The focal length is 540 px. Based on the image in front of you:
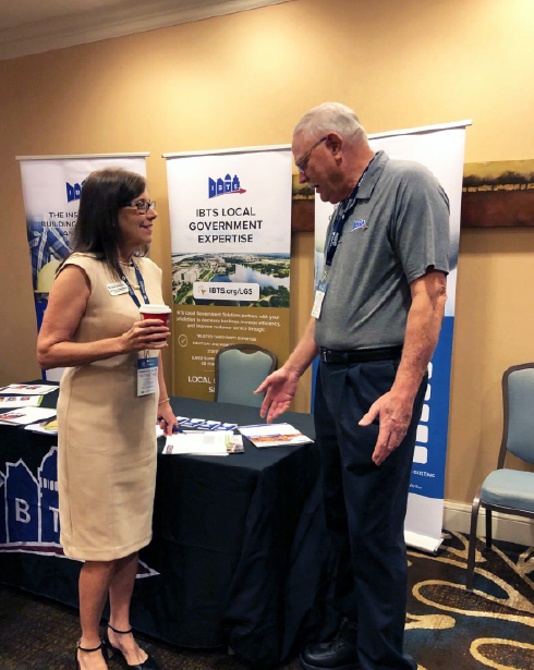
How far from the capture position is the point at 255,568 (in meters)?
1.66

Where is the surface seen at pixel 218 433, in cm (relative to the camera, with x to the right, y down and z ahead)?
(-18, 37, 202)

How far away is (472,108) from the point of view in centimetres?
286

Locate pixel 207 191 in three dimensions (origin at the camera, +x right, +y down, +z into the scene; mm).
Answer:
(-385, -932, 3475)

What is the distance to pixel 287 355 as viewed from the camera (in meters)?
3.42

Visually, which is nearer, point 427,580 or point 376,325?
point 376,325

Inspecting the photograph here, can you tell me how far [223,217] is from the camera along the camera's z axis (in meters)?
3.44

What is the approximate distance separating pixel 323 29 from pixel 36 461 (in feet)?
9.39

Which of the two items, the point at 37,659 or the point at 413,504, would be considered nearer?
the point at 37,659

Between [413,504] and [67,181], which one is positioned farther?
[67,181]

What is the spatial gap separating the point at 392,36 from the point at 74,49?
244 cm

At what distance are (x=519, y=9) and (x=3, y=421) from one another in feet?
10.2

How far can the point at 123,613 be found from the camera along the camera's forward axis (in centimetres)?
179

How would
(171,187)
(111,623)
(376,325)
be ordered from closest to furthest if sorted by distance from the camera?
(376,325) < (111,623) < (171,187)

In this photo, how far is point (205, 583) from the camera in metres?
1.78

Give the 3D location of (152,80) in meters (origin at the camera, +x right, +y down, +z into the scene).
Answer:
(-0.82, -1.81, 3.80)

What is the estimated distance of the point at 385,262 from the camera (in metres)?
1.41

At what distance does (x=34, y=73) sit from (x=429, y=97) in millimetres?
3094

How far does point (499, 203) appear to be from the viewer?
2.81 m

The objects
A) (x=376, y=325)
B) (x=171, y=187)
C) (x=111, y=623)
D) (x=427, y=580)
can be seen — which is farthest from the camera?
(x=171, y=187)

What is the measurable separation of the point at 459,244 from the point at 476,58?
3.19 feet

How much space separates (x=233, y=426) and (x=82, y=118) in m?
3.12

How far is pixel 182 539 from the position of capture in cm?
180
